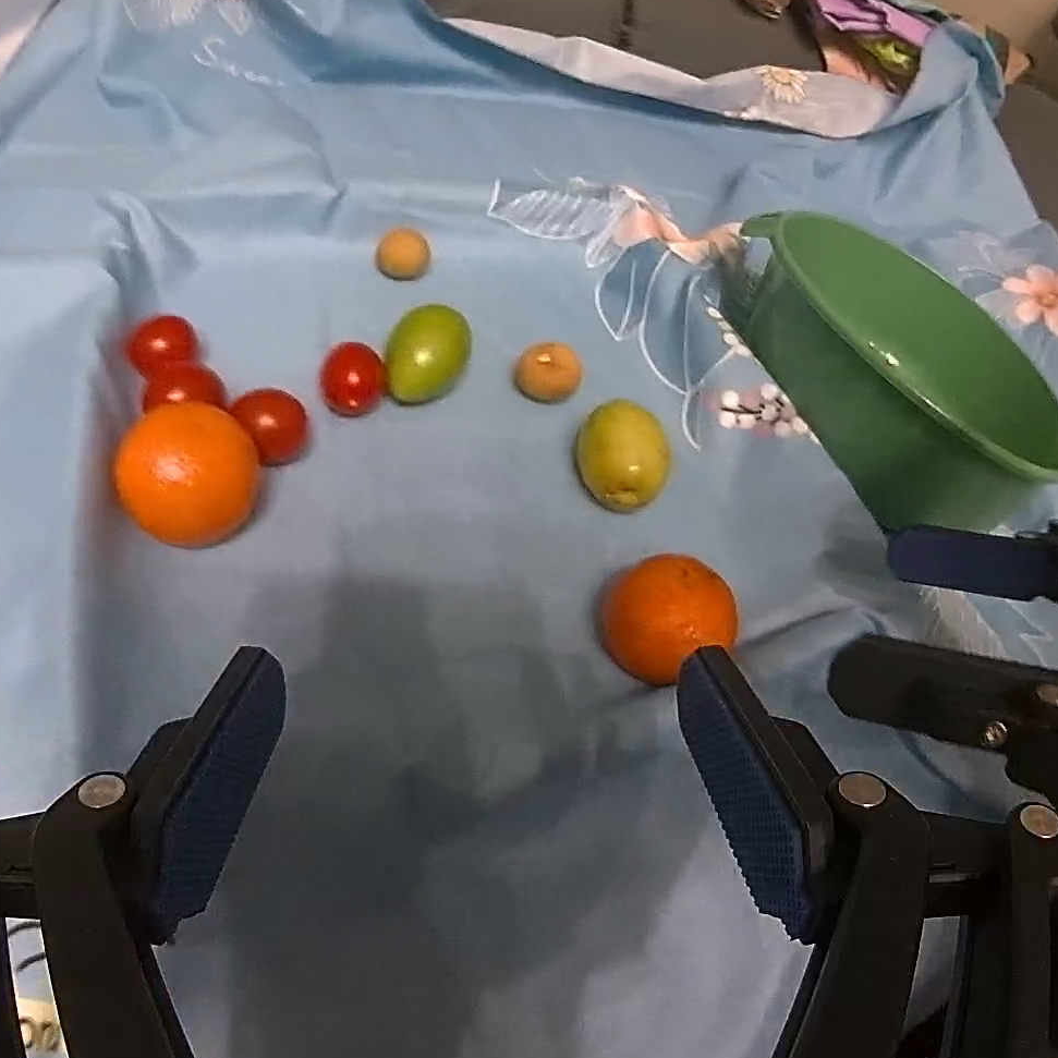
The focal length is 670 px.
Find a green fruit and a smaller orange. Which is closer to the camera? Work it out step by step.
Green fruit: pixel (619, 447), depth: about 23.9 cm
Smaller orange: pixel (661, 609), depth: about 19.1 cm
Depths: 19.1 < 23.9
Closer to the camera: smaller orange
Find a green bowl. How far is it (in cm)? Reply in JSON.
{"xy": [915, 393], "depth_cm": 21.8}
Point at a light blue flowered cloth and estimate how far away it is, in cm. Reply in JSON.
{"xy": [479, 924], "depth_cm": 14.5}
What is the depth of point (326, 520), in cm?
22.2
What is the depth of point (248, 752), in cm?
9.5
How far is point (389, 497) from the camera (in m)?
0.235
